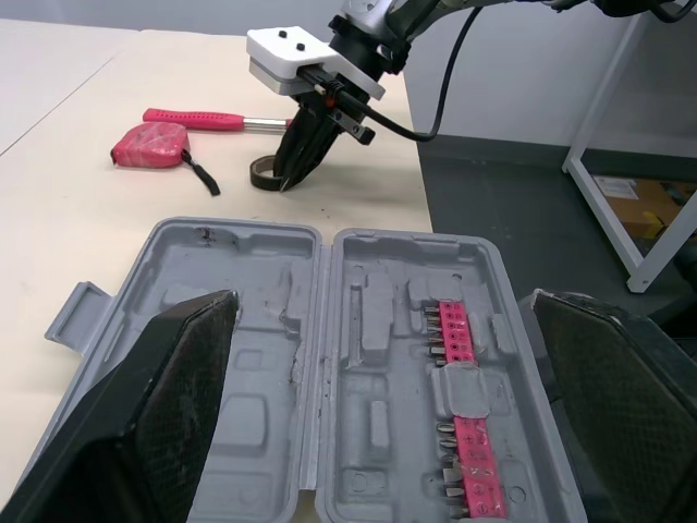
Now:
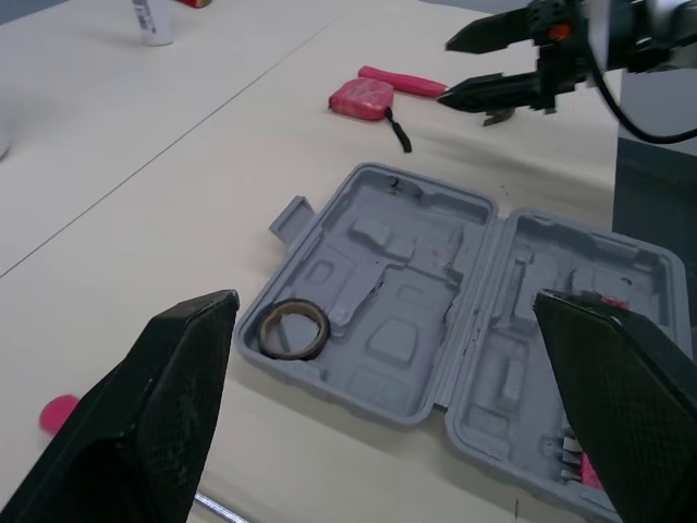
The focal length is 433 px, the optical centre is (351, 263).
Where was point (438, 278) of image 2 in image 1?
[275, 331]
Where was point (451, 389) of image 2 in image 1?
[315, 464]
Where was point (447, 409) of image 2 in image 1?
[315, 492]
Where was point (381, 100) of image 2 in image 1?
[174, 144]
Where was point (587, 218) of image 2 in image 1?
[408, 223]
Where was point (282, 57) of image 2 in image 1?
[44, 112]
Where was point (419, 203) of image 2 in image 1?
[238, 249]
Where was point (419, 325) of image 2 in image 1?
[266, 394]
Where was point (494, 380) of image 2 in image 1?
[360, 431]
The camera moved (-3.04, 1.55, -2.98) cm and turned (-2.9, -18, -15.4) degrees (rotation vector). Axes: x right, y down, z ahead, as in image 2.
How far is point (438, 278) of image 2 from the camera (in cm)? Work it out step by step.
In image 1: (275, 331)
Lens distortion: small
With the camera's turn undone = (275, 331) rotated by (2.9, 18, 15.4) degrees = (398, 304)
Disparity in x = 398 - 438 = -40 px
Pixels from centre = 398 - 351 = 47 px
Depth = (focal length * move right - pixels from centre * move ahead) / disparity = (433 * (-3.04) - 47 * (-2.98)) / (-40) = (-1316.32 - (-140.06)) / (-40) = -1176.26 / (-40) = 29.4 cm
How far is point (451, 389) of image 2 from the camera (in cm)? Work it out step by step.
In image 1: (315, 464)
Lens distortion: small
With the camera's turn undone = (315, 464) rotated by (2.9, 18, 15.4) degrees = (401, 441)
Disparity in y = 441 - 389 = 52 px
Pixels from centre = 441 - 263 = 178 px
Depth = (focal length * move down - pixels from centre * move ahead) / disparity = (433 * 1.55 - 178 * (-2.98)) / 52 = (671.15 - (-530.44)) / 52 = 1201.59 / 52 = 23.1 cm
